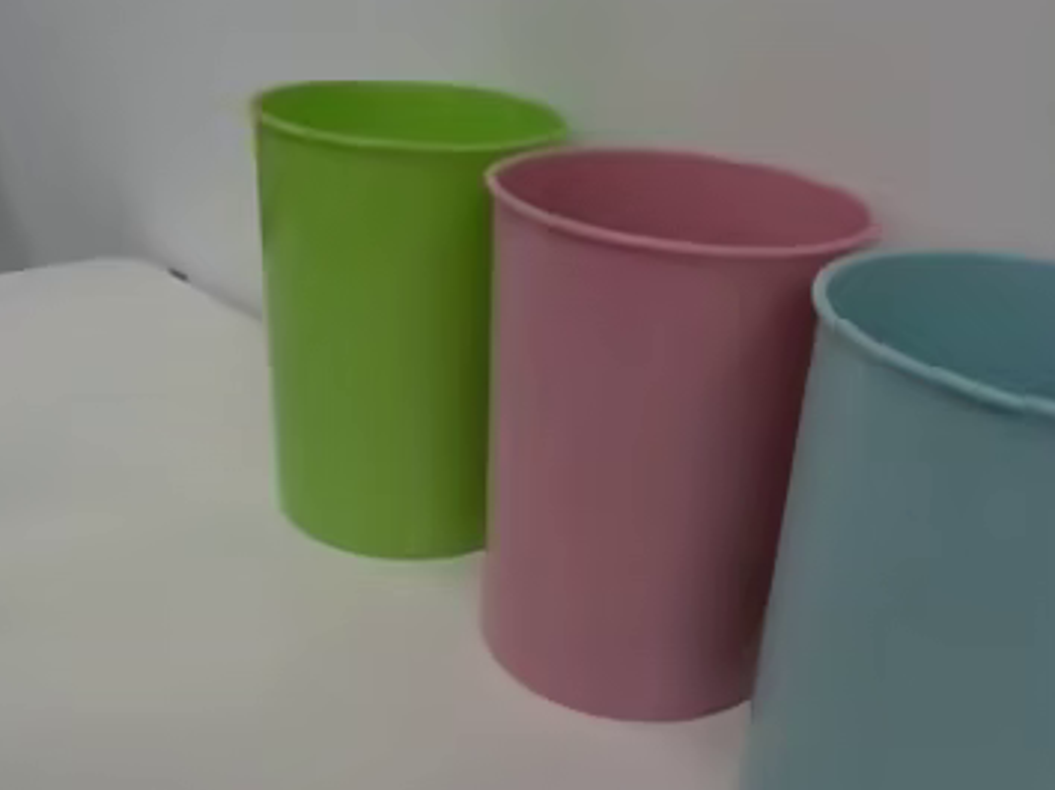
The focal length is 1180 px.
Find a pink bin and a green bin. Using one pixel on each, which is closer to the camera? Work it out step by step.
Pink bin: pixel (651, 469), depth ≈ 47.2 cm
Green bin: pixel (382, 320), depth ≈ 56.7 cm
Compare the depths: 47.2 < 56.7
Closer: pink bin
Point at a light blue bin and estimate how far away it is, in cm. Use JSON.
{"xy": [999, 633], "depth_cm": 35.8}
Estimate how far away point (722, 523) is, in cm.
48.8
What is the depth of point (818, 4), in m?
0.514
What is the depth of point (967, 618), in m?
0.359
